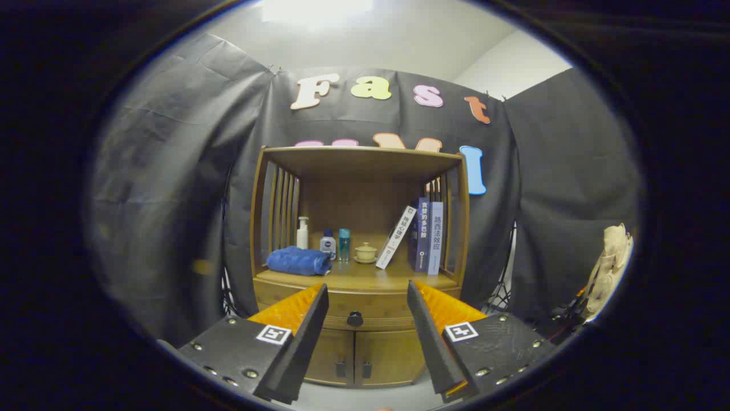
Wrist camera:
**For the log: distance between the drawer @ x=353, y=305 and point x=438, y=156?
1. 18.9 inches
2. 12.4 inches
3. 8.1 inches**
1

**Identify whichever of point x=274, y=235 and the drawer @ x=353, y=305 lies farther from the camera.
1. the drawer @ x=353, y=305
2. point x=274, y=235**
2

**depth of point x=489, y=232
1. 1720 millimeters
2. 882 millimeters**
2

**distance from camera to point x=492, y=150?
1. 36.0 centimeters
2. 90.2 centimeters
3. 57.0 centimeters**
2

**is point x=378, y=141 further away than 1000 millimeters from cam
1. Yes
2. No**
2

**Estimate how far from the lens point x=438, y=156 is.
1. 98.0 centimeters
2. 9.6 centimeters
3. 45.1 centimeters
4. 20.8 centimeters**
3

